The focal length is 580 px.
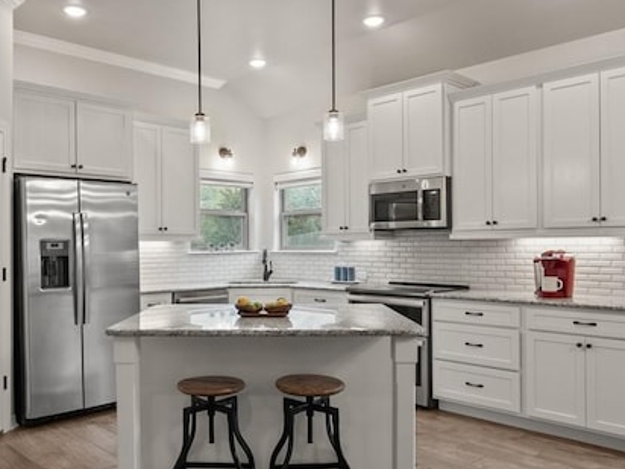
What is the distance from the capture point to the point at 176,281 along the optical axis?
606 centimetres

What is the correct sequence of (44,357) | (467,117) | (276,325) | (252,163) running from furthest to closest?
(252,163) → (467,117) → (44,357) → (276,325)

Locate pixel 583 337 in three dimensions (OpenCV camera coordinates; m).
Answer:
(1.80, 0.70, 4.07)

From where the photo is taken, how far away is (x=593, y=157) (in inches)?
169

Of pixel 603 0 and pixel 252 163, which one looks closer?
pixel 603 0

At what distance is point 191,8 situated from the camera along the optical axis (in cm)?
452

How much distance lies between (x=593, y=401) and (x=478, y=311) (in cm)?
95

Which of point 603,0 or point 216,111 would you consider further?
point 216,111

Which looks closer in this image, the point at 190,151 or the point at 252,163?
the point at 190,151

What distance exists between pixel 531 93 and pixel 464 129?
0.57 meters

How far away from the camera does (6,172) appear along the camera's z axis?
402 cm

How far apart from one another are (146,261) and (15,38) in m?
2.37

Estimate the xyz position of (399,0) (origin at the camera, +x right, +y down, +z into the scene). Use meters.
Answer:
(0.64, -1.76, 4.47)

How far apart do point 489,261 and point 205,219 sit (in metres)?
3.10

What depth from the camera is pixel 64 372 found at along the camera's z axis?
4275 mm

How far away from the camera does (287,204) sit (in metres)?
6.97

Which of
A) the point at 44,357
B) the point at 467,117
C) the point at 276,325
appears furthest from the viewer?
the point at 467,117

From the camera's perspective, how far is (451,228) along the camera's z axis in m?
5.10

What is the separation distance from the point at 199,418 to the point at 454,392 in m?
2.39

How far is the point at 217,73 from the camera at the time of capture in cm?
620

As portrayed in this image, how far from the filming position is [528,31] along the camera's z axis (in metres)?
4.74

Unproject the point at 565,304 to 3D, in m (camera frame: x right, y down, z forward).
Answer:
(1.71, 0.48, 4.13)

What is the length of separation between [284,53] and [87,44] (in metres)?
1.85
